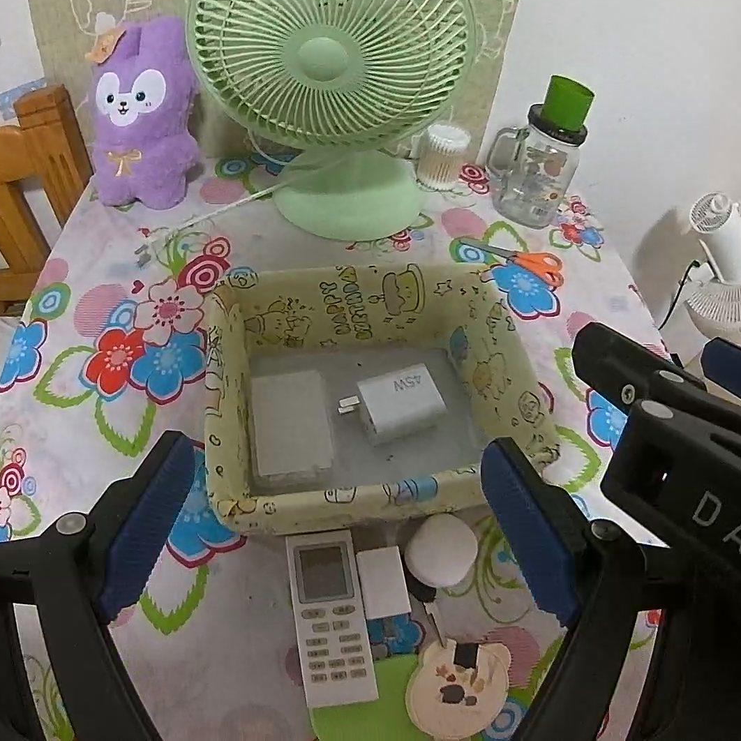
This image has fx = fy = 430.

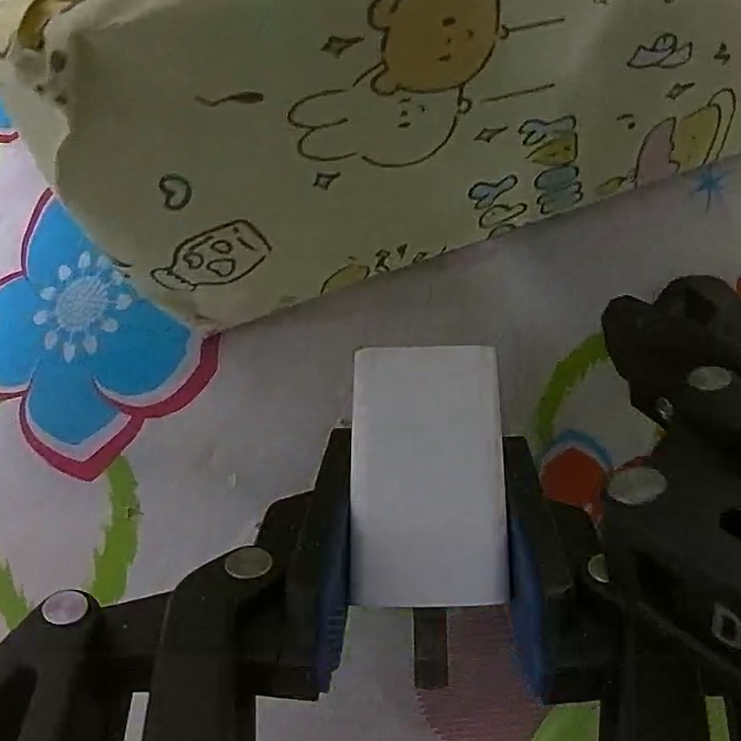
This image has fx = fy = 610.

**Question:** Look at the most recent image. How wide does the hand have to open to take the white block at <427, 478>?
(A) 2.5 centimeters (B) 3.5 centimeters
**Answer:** A

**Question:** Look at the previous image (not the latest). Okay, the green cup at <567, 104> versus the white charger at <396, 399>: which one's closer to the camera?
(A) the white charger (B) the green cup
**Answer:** A

